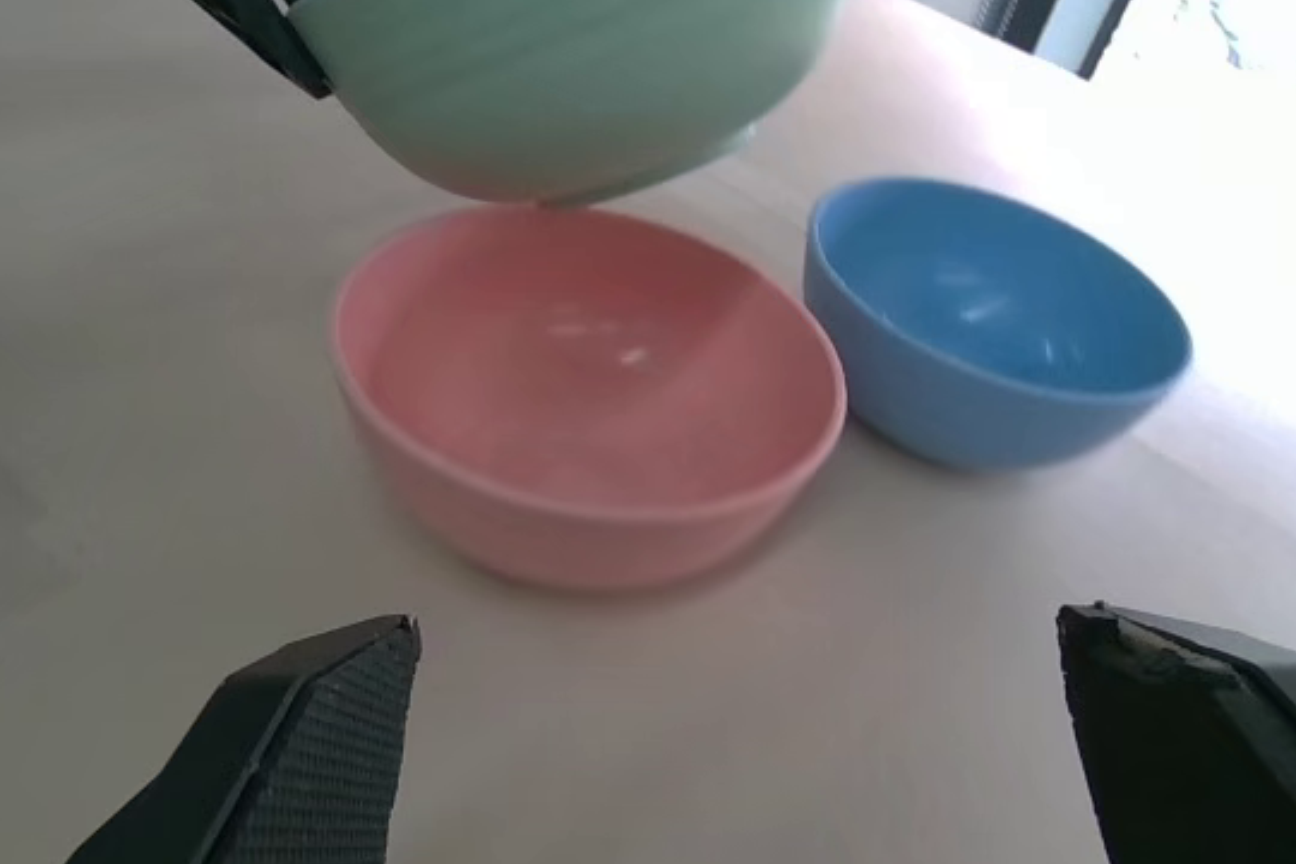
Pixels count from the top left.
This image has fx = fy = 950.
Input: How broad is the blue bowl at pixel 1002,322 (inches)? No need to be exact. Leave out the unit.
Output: 4
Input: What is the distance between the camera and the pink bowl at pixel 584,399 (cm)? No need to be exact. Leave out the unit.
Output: 29
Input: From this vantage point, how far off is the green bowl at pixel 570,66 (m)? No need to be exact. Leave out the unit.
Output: 0.19
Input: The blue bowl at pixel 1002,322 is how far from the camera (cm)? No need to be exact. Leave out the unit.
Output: 35
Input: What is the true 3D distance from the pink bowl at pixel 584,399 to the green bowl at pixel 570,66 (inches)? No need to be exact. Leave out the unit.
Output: 4
